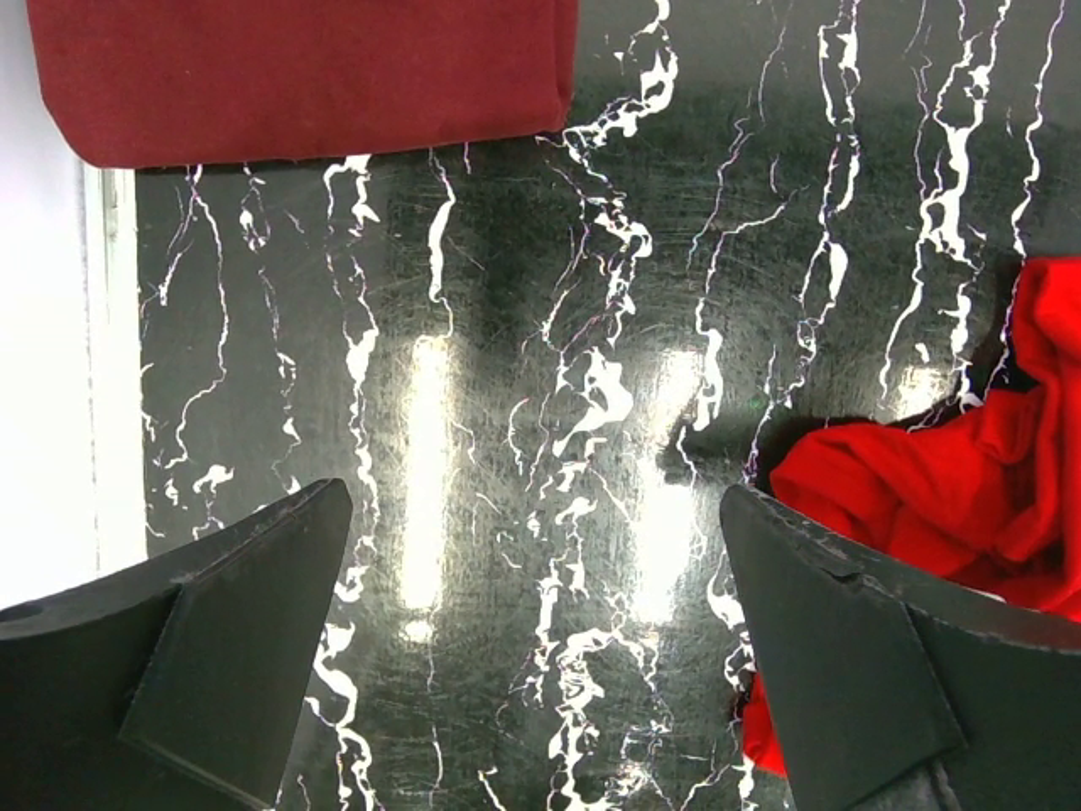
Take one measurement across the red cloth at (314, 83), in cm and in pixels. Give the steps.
True size ≈ 22.9 cm
Edges: (41, 83), (571, 83)
Size in the image = 571 − 41 = 530 px
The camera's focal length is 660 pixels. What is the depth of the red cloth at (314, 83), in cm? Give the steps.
Distance from the camera = focal length × true size / size in the image = 660 × 22.9 / 530 = 28.5 cm
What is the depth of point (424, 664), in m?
0.365
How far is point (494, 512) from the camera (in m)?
0.349
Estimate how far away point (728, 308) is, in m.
0.330
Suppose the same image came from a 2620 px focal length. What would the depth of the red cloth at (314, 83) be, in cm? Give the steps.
Distance from the camera = focal length × true size / size in the image = 2620 × 22.9 / 530 = 113.2 cm
